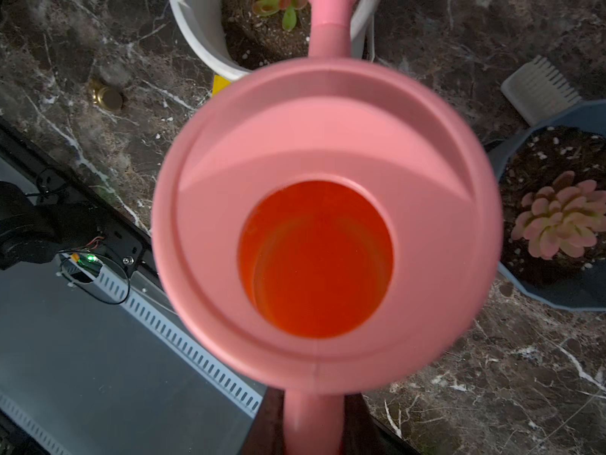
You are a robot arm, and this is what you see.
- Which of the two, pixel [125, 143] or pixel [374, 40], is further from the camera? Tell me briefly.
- Between pixel [125, 143] and pixel [374, 40], the one lying at greater depth is pixel [125, 143].
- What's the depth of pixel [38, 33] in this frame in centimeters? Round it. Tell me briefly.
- In this image, the depth of pixel [38, 33] is roughly 41 centimetres.
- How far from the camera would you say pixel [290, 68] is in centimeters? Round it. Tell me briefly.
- Looking through the camera, pixel [290, 68] is about 7 centimetres away.
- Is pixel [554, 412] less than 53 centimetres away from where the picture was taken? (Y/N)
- Y
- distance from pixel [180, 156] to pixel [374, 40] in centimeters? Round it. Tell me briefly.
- As the crow flies, pixel [180, 156] to pixel [374, 40] is 32 centimetres.
